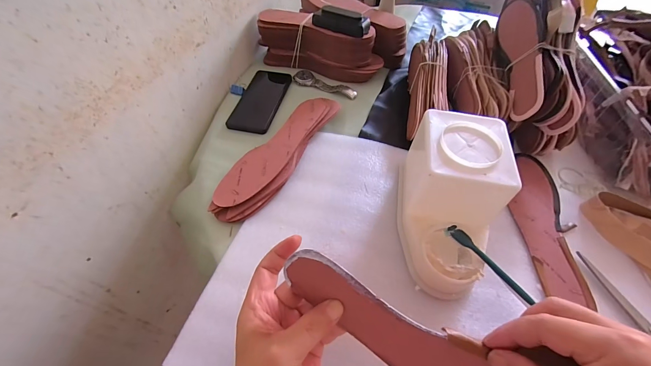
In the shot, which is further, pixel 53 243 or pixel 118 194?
pixel 118 194

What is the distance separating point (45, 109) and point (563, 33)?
682mm

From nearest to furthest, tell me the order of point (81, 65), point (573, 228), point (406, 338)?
point (406, 338)
point (81, 65)
point (573, 228)

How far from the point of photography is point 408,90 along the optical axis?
575 millimetres

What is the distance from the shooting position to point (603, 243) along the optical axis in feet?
1.278

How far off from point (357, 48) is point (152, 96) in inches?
14.36

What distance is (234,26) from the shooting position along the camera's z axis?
0.557 metres

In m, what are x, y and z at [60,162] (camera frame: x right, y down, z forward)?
(-0.306, -0.024, 0.341)

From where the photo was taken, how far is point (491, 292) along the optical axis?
345 mm

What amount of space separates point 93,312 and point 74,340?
0.129 feet

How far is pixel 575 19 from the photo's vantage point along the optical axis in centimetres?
43.7

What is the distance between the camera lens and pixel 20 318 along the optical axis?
34.9 centimetres

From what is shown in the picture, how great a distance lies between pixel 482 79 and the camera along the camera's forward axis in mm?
485

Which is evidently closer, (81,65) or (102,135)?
(81,65)

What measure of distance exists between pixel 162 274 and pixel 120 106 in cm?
33.7

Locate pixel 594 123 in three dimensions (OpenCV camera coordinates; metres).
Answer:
(0.457, -0.101, 0.501)

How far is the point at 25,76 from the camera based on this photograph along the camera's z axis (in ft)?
0.940

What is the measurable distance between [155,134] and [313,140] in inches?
9.68

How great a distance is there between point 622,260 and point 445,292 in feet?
0.829

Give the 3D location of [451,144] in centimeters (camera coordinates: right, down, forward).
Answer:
(14.1, -4.3, 33.0)

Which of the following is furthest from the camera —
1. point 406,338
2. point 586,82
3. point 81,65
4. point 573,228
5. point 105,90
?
point 586,82

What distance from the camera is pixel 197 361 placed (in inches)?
11.87

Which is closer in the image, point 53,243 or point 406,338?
point 406,338
